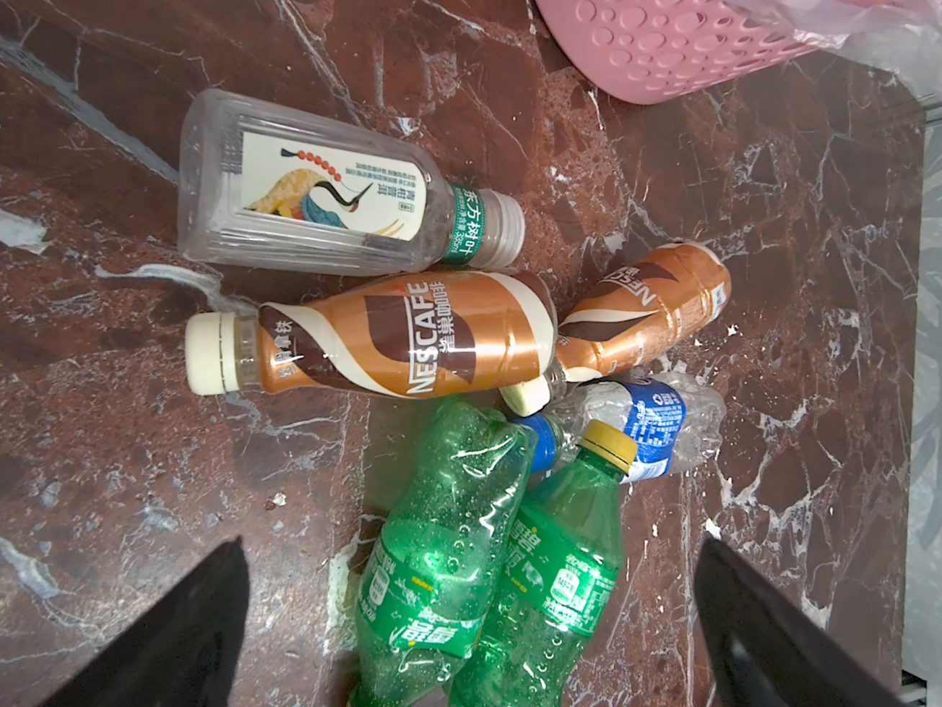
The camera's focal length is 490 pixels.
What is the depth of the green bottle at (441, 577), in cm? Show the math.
Physical span ~ 5.8 cm
Opposite edges: (374, 552), (492, 597)
Span in pixels = sqrt((492 - 374)**2 + (597 - 552)**2) = 126 px
Depth = focal length * physical span / span in pixels = 490 * 5.8 / 126 = 22.6 cm
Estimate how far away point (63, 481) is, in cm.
19.4
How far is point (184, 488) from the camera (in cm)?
21.5
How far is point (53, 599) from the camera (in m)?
0.19
